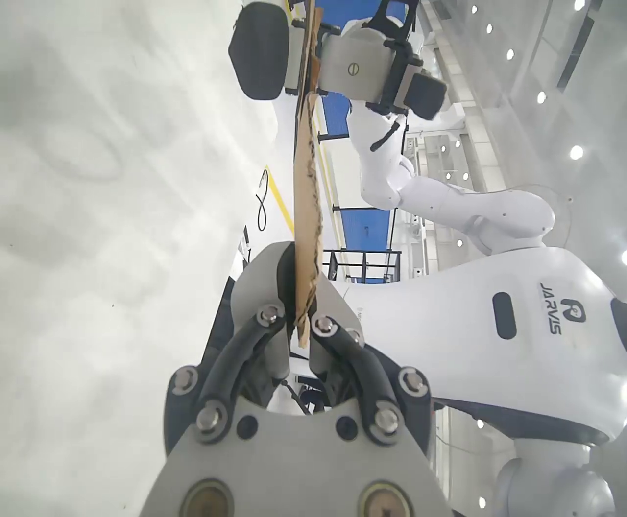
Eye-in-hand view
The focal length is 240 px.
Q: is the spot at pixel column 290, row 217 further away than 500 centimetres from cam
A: No
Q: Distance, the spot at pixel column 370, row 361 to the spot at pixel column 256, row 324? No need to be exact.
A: Approximately 4 centimetres
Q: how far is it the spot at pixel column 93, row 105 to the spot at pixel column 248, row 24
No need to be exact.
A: Approximately 17 centimetres
